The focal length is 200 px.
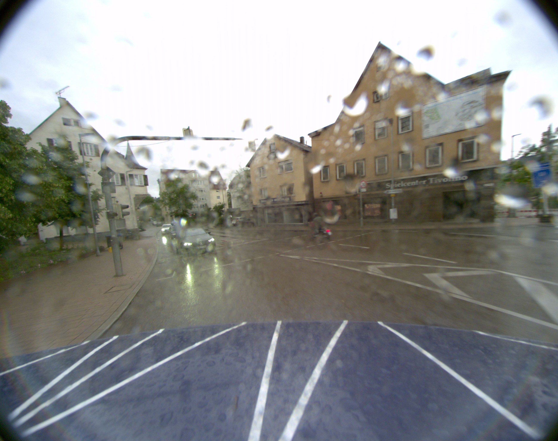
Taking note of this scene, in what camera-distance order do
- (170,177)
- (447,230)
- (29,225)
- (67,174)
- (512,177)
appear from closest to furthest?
(29,225)
(447,230)
(67,174)
(512,177)
(170,177)

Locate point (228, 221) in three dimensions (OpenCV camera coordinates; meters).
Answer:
(-11.35, -0.28, 43.45)

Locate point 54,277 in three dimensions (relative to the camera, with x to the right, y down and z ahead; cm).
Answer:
(-971, 236, 843)

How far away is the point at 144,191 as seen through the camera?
85.5ft

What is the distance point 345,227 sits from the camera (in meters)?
17.3

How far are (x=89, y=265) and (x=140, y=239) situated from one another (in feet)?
50.0

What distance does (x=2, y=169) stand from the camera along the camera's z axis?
25.1 feet

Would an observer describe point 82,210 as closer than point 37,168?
No

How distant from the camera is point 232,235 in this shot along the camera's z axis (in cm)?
2068

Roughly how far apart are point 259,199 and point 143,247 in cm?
1400

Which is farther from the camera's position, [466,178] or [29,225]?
[466,178]

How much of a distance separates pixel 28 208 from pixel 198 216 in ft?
204

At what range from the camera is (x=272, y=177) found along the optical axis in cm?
2460

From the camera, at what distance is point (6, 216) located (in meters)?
6.31

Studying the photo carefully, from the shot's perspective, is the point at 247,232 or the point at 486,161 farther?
the point at 247,232

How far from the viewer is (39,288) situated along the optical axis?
269 inches

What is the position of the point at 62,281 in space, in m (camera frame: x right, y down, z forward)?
(-8.60, 2.31, 7.73)

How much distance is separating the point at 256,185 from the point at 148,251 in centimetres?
1499

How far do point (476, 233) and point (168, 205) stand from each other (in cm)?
7281

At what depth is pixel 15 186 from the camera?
24.6 ft

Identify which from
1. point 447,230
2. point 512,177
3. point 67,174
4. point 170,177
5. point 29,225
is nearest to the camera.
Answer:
point 29,225

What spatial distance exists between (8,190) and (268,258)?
30.9 feet

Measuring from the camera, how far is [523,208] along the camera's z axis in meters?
27.4
